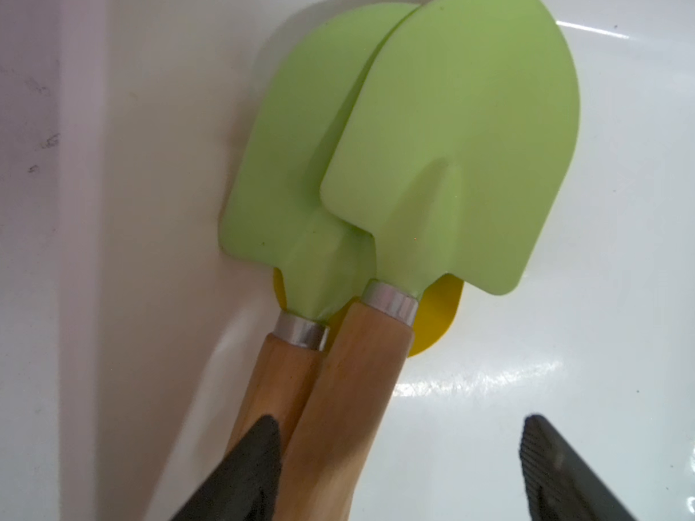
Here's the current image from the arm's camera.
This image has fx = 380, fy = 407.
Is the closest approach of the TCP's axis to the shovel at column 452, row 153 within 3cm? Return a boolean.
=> false
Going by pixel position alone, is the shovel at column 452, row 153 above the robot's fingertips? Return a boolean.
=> true
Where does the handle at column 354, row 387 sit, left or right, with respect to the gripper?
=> left
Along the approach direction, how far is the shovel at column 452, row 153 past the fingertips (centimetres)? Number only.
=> 6
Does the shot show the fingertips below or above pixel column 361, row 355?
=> below
